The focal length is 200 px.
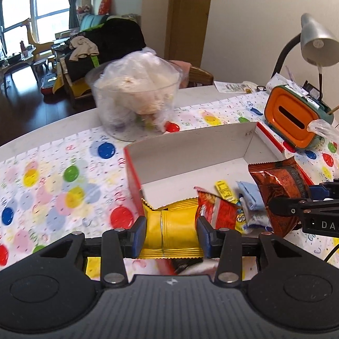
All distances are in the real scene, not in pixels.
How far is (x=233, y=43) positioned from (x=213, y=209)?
39.28 inches

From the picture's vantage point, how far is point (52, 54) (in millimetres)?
2941

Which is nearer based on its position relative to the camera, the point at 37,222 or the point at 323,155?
the point at 37,222

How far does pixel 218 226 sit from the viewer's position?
28.6cm

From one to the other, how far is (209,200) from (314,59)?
0.53m

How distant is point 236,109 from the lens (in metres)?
0.60

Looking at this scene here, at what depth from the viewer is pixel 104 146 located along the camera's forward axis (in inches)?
17.55

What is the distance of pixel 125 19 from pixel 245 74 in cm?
140.5

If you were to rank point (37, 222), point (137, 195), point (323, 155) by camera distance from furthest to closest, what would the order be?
point (323, 155) → point (37, 222) → point (137, 195)

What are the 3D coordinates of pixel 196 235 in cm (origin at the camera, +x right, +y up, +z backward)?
(1.9, -4.6, -13.1)

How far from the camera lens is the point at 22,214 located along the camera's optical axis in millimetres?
310

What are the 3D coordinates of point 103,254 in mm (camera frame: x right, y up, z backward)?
(-28, -36, -73)

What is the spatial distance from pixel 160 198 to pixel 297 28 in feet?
2.89

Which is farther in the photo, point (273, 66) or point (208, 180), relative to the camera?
point (273, 66)

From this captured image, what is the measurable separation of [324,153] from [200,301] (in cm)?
65.6

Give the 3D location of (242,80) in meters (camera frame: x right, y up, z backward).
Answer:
(0.393, 0.486, -0.939)

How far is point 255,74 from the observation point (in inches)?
33.28

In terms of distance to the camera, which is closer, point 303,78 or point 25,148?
point 25,148

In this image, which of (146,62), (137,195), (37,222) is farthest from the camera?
(146,62)

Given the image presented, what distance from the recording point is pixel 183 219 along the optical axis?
0.455ft

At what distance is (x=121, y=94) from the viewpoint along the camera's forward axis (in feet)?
1.15

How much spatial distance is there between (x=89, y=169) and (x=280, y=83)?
2.194ft

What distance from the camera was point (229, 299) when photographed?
47mm
